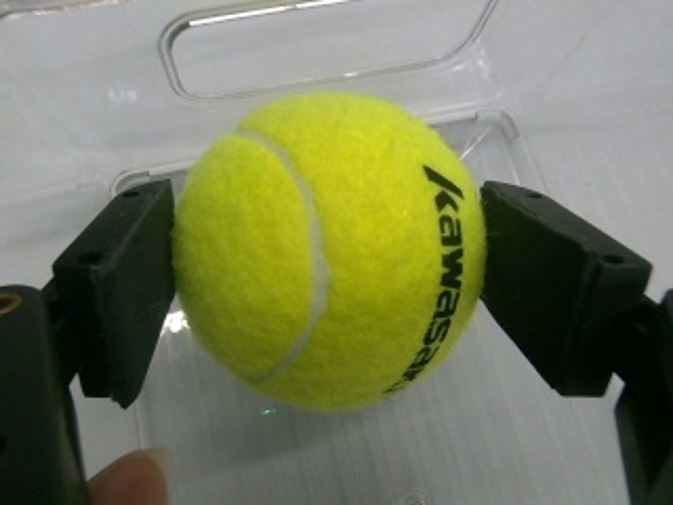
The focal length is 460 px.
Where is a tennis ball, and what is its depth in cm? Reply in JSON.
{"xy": [329, 230], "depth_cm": 6.7}
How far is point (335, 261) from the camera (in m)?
0.067
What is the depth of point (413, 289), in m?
0.070
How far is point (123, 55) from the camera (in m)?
0.169
